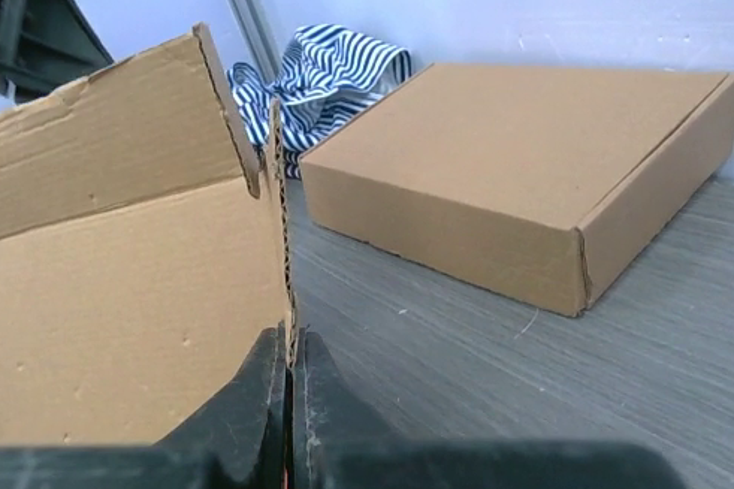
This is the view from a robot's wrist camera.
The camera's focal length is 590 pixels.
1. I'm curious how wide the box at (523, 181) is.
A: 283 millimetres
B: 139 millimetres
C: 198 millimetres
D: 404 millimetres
A
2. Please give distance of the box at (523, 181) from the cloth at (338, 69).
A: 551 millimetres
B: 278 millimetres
B
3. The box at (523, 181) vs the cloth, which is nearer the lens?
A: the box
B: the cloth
A
